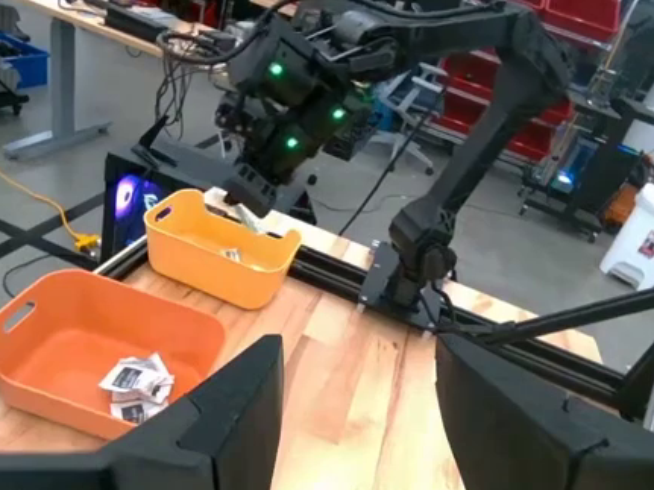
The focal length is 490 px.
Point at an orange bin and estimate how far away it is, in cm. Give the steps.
Pixel: (82, 322)
Endpoints: (70, 425), (119, 284)
Apparent size = √((119 − 70)² + (425 − 284)²) = 149 px
Actual size ≈ 15.2 cm
Distance = focal length × actual size / apparent size = 490 × 15.2 / 149 = 50.0 cm
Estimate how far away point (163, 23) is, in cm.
200.8
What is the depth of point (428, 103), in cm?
365.2
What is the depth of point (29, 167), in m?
2.409
